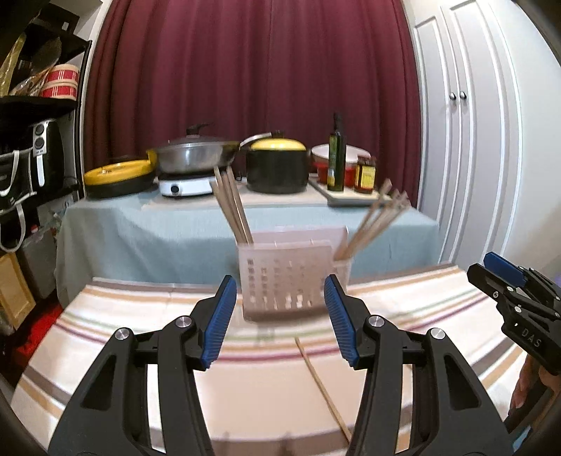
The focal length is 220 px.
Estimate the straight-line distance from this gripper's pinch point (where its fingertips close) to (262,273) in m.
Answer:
0.187

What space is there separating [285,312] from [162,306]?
0.781 ft

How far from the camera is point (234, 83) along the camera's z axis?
0.850 m

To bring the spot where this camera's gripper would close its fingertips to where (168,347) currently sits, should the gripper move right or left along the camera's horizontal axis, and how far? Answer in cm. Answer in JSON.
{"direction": "left", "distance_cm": 3.9}

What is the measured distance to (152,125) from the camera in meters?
0.820

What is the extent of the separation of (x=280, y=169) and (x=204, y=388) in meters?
0.593

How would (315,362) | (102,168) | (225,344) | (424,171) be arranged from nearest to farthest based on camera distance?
(315,362), (225,344), (102,168), (424,171)

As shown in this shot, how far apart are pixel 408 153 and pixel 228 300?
3.530 feet

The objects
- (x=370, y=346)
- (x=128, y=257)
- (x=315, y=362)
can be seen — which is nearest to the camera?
(x=370, y=346)

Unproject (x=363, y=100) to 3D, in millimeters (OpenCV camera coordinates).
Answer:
(418, -640, 901)

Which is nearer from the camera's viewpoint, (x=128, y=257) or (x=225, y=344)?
(x=225, y=344)

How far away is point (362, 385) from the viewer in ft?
0.708

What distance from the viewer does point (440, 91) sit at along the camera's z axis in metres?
0.703

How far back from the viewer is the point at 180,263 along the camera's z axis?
0.523m

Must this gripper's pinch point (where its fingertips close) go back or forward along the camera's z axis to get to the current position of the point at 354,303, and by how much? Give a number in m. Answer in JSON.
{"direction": "back", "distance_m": 0.040}

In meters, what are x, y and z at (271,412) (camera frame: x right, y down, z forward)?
(-0.011, 0.221, 0.186)

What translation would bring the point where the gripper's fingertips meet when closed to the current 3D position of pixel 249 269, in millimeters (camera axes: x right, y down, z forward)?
(-46, 28, 179)

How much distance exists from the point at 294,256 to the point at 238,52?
3.411 feet

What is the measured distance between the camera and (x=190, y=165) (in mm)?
563

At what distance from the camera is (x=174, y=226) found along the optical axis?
52.4 cm

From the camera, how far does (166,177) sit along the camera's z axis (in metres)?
0.584

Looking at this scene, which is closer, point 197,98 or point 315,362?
point 315,362

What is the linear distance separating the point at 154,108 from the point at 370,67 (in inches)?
43.54

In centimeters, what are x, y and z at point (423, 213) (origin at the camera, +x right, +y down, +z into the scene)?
(79.1, -7.4, 101.0)

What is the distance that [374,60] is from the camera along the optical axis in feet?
2.638

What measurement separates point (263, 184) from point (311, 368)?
54.5cm

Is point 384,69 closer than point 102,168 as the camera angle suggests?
No
